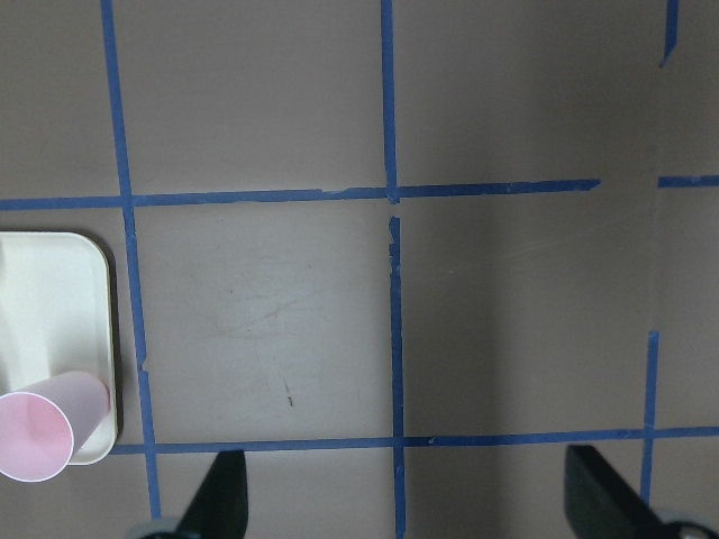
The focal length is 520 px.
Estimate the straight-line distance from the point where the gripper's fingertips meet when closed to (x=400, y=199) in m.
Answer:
0.337

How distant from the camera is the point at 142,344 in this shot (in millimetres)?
495

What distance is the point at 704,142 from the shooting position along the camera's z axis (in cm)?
46.4

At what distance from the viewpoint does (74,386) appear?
0.460 metres

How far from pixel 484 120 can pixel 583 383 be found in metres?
0.264

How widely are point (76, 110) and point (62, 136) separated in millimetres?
27

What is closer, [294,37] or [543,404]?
[294,37]

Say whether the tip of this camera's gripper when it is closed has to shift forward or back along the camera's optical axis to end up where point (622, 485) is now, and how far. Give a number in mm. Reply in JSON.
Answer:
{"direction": "back", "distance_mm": 39}

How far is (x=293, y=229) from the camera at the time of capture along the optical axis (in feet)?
1.568

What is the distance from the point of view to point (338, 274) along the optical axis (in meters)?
0.484

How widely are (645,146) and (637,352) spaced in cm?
19.0

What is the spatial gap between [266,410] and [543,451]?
0.893ft

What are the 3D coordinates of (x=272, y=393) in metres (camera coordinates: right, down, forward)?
(-0.087, 0.118, 0.502)

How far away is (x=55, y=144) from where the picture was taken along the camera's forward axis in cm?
46.8

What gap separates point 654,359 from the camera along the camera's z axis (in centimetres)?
49.4

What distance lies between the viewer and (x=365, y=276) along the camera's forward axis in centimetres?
48.4

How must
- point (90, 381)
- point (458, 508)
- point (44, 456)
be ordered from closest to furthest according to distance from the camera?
point (44, 456) → point (90, 381) → point (458, 508)

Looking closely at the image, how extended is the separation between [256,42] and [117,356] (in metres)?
0.318

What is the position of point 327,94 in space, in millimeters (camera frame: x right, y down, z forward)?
(-31, -156, 460)

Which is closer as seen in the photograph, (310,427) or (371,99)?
(371,99)

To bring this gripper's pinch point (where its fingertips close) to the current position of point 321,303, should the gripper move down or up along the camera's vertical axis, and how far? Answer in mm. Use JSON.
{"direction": "up", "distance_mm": 27}

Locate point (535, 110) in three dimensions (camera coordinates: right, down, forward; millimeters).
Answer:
(153, -143, 461)

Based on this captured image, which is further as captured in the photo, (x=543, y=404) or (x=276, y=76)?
(x=543, y=404)

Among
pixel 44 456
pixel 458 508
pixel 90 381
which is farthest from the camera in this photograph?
pixel 458 508

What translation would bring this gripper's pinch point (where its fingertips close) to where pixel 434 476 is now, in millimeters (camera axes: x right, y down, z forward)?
(58, 145, 353)

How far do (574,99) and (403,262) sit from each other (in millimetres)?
208

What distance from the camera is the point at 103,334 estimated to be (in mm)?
491
